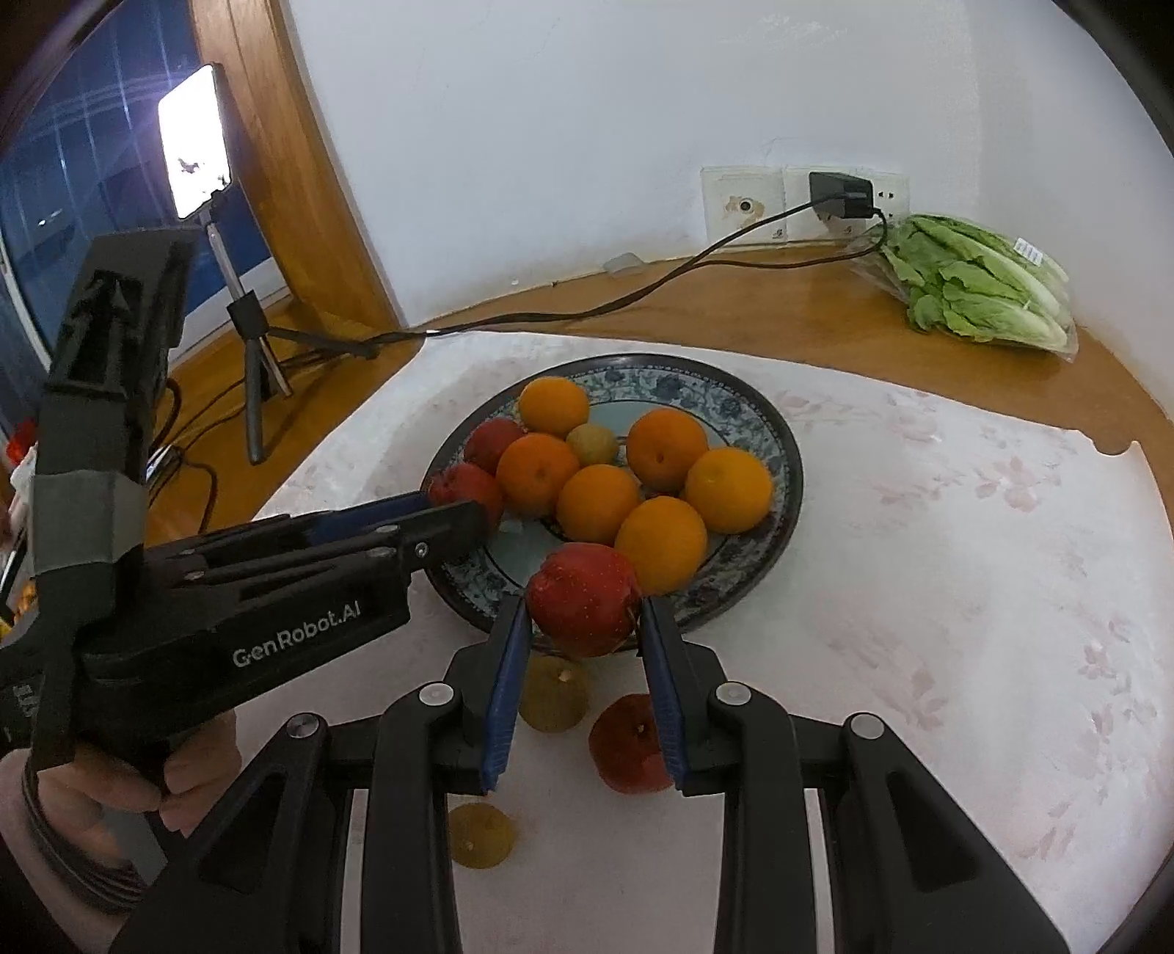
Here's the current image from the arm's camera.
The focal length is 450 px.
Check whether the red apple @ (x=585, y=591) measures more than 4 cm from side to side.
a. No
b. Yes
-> a
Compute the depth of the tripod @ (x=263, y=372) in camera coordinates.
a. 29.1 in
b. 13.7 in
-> b
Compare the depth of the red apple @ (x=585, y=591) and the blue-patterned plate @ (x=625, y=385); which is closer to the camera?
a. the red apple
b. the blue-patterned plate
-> a
